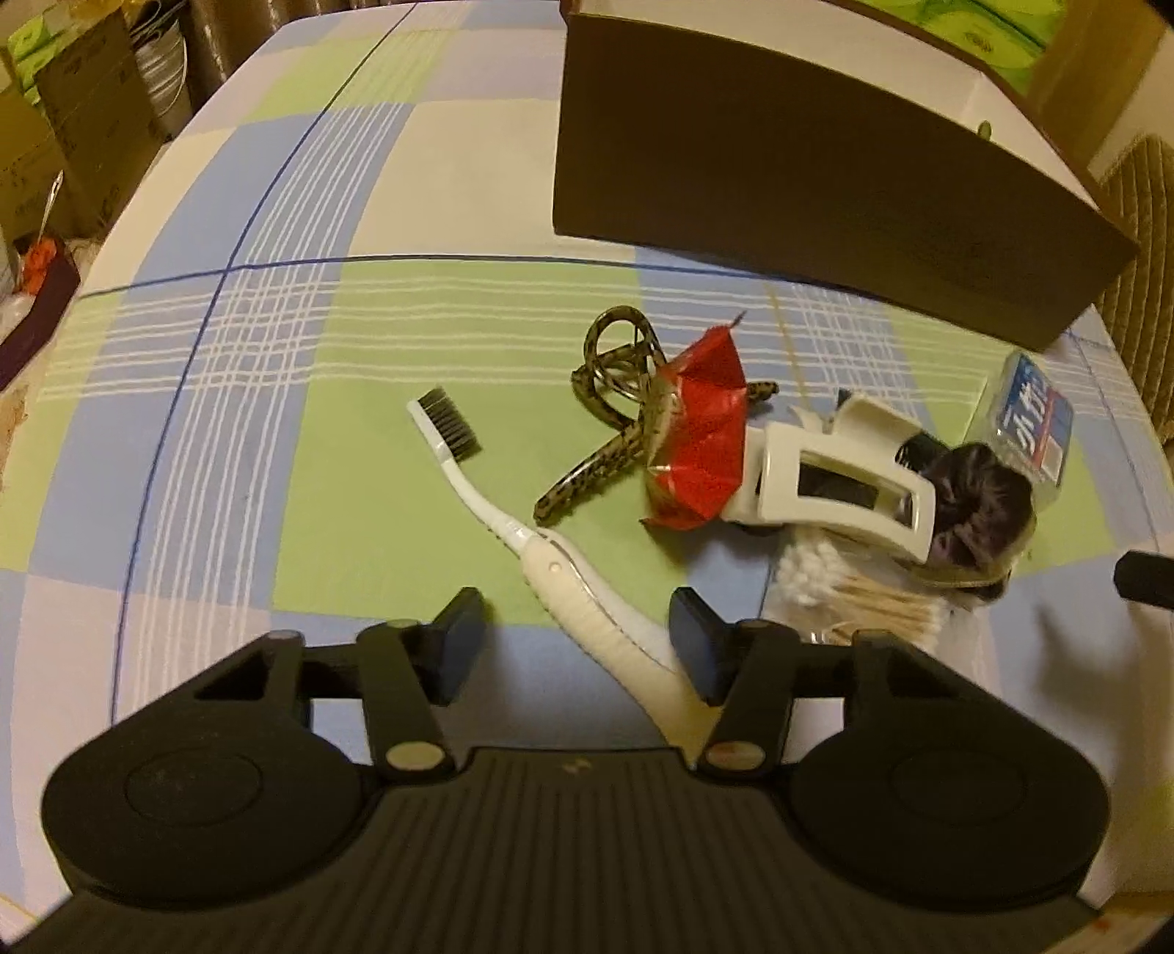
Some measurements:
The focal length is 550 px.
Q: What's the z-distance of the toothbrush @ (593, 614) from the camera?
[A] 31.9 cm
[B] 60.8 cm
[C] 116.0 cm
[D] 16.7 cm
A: [D] 16.7 cm
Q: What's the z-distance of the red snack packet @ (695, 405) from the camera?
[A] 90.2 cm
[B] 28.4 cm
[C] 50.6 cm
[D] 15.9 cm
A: [D] 15.9 cm
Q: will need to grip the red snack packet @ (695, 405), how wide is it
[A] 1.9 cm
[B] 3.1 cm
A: [B] 3.1 cm
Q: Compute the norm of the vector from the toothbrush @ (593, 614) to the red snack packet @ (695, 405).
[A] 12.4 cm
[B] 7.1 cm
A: [B] 7.1 cm
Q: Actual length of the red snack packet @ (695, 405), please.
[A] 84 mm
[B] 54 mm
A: [B] 54 mm
